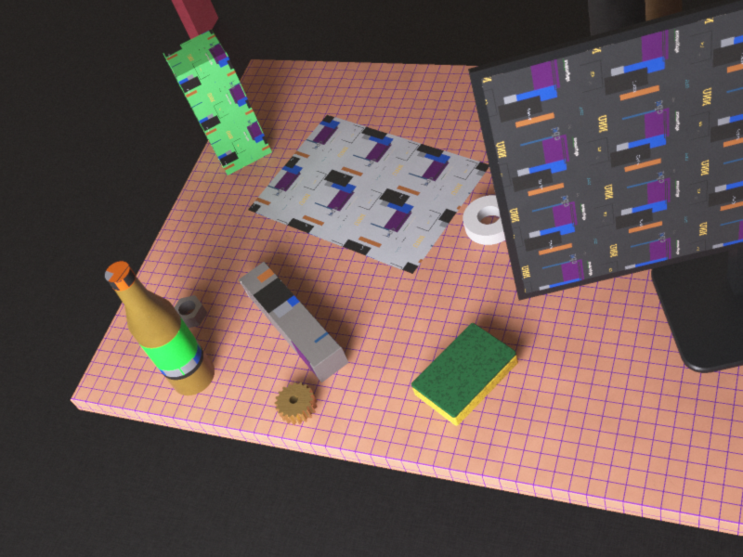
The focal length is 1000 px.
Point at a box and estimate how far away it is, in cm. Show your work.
Location: (218, 101)
Edges: (188, 41), (251, 162)
Size in pixels = √((251 − 188)² + (162 − 41)²) = 136 px
True size ≈ 21.0 cm
Depth = focal length × true size / size in pixels = 1000 × 21.0 / 136 = 154.4 cm
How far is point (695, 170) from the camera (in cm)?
98.9
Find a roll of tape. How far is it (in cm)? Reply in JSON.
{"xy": [479, 228], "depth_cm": 132.4}
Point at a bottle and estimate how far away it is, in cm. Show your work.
Location: (162, 332)
Edges: (137, 342), (177, 312)
Size in pixels = √((177 − 137)² + (342 − 312)²) = 50 px
True size ≈ 5.9 cm
Depth = focal length × true size / size in pixels = 1000 × 5.9 / 50 = 118.0 cm
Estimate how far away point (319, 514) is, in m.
1.830
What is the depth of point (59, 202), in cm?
252.7
